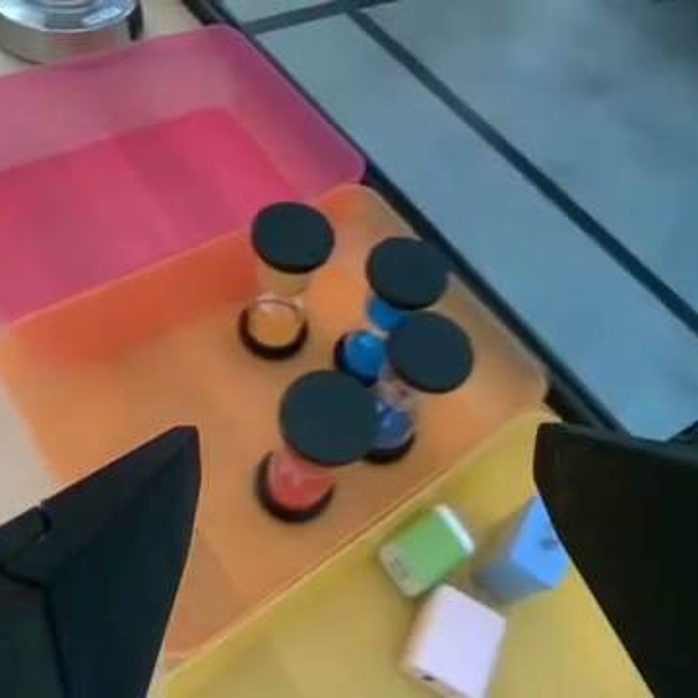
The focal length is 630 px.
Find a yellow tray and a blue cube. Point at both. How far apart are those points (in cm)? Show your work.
Yellow tray: at (322, 642), depth ≈ 33.0 cm
Blue cube: at (524, 563), depth ≈ 31.4 cm
Offset in the image plane ≈ 11.1 cm
Depth offset = 33.0 - 31.4 = 1.6 cm
Distance = √(offset in the image plane² + depth offset²) = √(11.1² + 1.6²) = 11.2 cm
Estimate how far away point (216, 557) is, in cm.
34.3
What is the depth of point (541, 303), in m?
1.625
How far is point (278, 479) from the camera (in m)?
0.353
